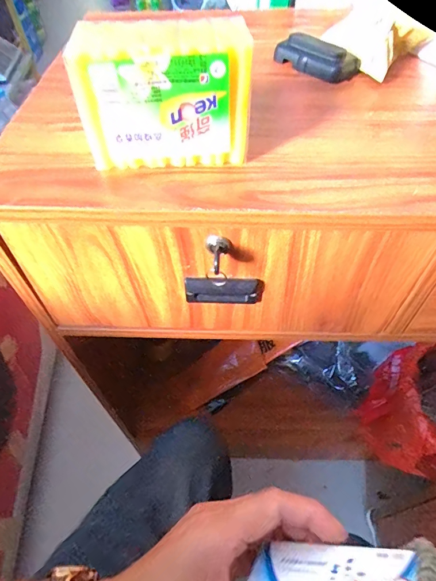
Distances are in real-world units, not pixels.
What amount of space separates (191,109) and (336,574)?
0.341m

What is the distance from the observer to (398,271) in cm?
38.1

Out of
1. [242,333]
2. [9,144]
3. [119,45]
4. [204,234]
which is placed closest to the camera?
[119,45]

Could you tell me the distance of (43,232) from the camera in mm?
352

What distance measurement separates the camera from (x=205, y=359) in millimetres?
903

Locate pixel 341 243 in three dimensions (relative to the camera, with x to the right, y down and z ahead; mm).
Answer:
(117, -44, 349)

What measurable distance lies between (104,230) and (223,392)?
2.106ft

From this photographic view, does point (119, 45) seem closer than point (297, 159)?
Yes

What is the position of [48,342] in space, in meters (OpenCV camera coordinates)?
(-0.474, 0.146, 1.036)

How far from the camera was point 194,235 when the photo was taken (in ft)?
1.135

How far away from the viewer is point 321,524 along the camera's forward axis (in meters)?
0.226

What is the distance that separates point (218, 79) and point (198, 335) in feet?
0.979

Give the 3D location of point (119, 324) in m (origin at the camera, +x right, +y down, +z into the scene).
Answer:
(-0.125, 0.043, 0.471)

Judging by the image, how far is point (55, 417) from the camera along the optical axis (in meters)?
1.115

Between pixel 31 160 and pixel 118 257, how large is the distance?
127 millimetres

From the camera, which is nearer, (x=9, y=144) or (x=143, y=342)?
(x=9, y=144)

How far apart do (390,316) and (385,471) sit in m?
0.711

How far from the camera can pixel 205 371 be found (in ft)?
2.962

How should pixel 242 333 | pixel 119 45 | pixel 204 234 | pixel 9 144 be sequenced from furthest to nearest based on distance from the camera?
pixel 242 333
pixel 9 144
pixel 204 234
pixel 119 45

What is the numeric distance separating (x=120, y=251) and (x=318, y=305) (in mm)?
229

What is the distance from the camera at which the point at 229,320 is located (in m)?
0.462

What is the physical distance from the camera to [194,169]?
0.357m

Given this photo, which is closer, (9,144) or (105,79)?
(105,79)
